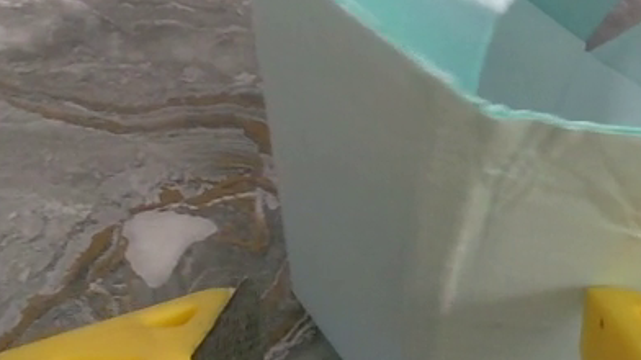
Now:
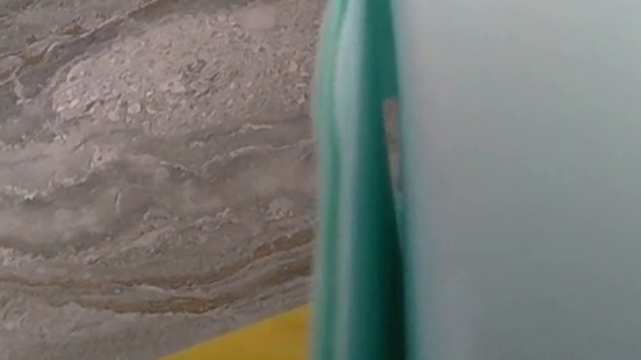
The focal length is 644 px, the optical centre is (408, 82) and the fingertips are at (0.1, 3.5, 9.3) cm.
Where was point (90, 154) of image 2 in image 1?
out of view
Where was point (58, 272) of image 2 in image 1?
out of view
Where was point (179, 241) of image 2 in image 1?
[103, 76]
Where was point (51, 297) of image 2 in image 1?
out of view
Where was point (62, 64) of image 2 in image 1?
out of view
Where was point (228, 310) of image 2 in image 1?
[140, 137]
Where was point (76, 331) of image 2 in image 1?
[5, 122]
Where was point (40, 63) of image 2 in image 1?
out of view
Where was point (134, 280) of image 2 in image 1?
[61, 96]
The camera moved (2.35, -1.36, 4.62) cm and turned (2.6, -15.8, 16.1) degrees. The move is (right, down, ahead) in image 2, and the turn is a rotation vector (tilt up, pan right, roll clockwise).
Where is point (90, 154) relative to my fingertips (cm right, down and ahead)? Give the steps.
Match in image 1: out of view, so can't triangulate
Depth ≈ 17.0 cm
Right of the camera = (x - centre x) · depth / focal length = (90 - 408) · 17.0 / 644 = -8.4 cm
Down from the camera = (y - centre y) · depth / focal length = (154 - 82) · 17.0 / 644 = 1.9 cm
Offset = (right, down, depth) - fingertips = (-8.4, 1.9, 17.0) - (0.1, 3.5, 9.3) = (-8.5, -1.6, 7.7) cm
Between the fingers? no
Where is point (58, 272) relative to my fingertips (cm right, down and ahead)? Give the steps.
Match in image 1: out of view, so can't triangulate
Depth ≈ 14.6 cm
Right of the camera = (x - centre x) · depth / focal length = (58 - 408) · 14.6 / 644 = -7.9 cm
Down from the camera = (y - centre y) · depth / focal length = (272 - 82) · 14.6 / 644 = 4.3 cm
Offset = (right, down, depth) - fingertips = (-7.9, 4.3, 14.6) - (0.1, 3.5, 9.3) = (-8.0, 0.8, 5.3) cm
Between the fingers? no
